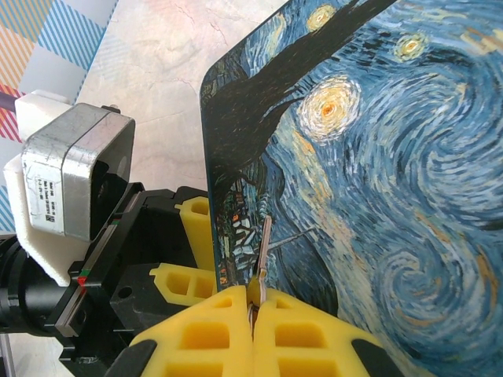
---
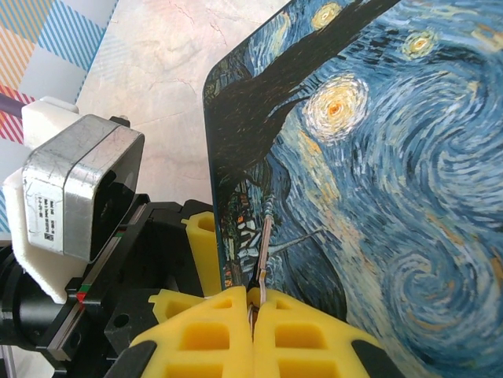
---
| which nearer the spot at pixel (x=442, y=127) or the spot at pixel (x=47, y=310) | The spot at pixel (x=442, y=127) |
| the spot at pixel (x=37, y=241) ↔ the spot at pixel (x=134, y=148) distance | 4.6 centimetres |
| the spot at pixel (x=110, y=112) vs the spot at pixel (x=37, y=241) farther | The spot at pixel (x=110, y=112) |
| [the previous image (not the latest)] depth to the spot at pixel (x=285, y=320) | 7.2 centimetres |
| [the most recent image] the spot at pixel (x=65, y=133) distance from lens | 10.4 centimetres |
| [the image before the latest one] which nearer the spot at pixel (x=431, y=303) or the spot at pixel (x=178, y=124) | The spot at pixel (x=431, y=303) |
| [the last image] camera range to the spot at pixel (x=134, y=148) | 11.7 centimetres |
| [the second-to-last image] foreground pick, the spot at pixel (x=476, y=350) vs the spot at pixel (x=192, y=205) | The spot at pixel (x=476, y=350) |
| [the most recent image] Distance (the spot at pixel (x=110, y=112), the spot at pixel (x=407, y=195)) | 43.0 centimetres |
